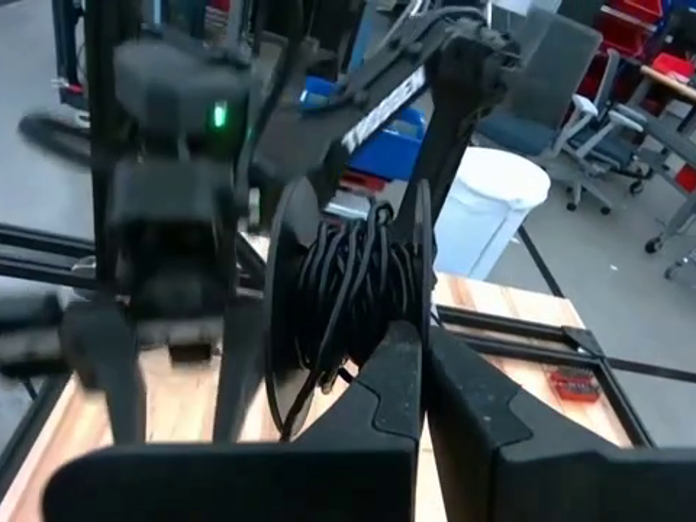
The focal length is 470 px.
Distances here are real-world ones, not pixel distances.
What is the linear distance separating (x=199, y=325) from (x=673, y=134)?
389.7cm

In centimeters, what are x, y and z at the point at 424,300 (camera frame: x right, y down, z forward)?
(1.7, 0.9, 10.5)

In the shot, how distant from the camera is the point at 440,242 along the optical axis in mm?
1953

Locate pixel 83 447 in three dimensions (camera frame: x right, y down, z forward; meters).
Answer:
(-0.248, 0.175, 0.454)

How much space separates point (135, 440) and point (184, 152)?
14.6 cm

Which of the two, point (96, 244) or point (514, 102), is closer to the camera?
point (96, 244)

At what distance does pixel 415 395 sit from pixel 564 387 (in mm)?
705

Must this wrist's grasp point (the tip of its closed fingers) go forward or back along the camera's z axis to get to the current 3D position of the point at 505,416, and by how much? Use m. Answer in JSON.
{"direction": "back", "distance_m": 0.045}

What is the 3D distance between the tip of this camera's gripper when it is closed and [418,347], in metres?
0.02

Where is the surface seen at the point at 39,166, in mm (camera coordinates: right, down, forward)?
(-1275, -394, 2020)

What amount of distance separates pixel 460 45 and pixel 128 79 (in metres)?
0.27

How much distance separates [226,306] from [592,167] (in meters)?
3.76

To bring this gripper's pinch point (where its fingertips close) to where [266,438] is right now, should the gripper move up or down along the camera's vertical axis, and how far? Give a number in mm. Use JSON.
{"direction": "down", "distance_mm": 171}

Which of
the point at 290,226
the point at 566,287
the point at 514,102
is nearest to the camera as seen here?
the point at 290,226

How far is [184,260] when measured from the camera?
24.3cm

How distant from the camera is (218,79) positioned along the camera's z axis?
0.25 metres

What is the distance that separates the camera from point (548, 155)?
2858mm

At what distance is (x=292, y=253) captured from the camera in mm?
123

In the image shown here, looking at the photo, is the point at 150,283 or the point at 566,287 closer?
the point at 150,283

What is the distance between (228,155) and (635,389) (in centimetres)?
225.6

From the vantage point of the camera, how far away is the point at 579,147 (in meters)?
3.26

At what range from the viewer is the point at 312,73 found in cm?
281.2

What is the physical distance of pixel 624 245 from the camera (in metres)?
3.13

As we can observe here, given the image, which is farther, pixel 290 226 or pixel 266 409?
pixel 266 409

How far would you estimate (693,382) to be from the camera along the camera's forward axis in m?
2.12

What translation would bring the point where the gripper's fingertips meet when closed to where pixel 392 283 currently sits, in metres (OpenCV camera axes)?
(-0.006, -0.013, 0.011)

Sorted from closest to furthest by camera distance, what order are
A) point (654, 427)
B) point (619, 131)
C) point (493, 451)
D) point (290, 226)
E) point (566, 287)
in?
point (493, 451)
point (290, 226)
point (654, 427)
point (566, 287)
point (619, 131)
